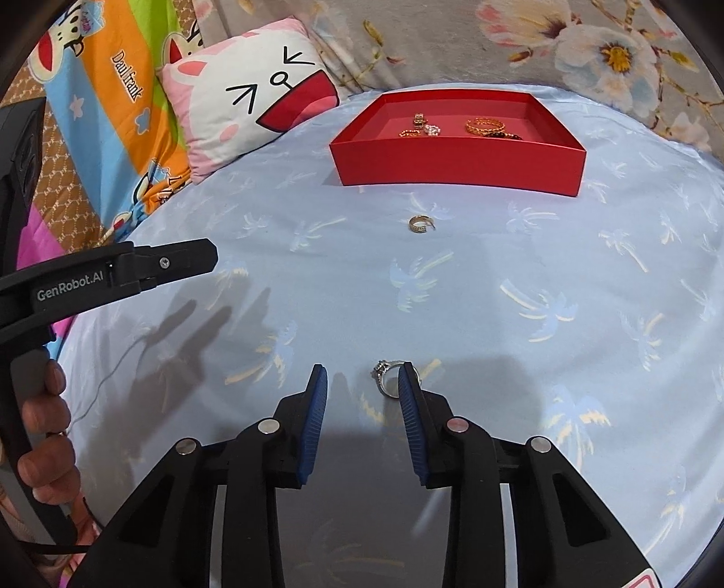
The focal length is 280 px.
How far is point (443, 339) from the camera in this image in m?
0.144

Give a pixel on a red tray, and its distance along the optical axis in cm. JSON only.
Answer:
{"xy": [458, 163], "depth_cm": 21.4}

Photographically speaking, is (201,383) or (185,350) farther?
(185,350)

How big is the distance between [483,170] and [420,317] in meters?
0.157

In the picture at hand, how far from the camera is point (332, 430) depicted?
0.417ft

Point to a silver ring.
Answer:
(388,377)

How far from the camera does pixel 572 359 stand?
0.117 meters

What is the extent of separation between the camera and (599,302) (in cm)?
13.0

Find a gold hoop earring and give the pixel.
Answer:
[420,224]

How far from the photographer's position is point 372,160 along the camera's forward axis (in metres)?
0.237

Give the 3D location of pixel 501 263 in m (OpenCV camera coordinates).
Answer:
(0.090, -0.027, 0.167)

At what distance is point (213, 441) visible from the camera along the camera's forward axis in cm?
13.3

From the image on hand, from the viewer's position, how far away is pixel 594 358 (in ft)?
0.367

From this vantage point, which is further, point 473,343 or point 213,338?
point 213,338

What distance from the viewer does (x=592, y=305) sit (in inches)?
5.15

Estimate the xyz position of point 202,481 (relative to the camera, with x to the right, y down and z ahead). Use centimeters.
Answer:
(-4.5, 4.9, 5.7)

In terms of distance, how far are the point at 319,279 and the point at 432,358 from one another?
0.316ft

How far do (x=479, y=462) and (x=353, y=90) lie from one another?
0.730 m

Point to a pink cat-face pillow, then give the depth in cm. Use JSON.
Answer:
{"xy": [254, 104], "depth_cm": 39.9}

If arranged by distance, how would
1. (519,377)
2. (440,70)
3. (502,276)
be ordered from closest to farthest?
(519,377) < (502,276) < (440,70)

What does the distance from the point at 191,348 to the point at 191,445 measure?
5.55 inches

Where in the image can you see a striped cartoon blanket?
(113, 113)
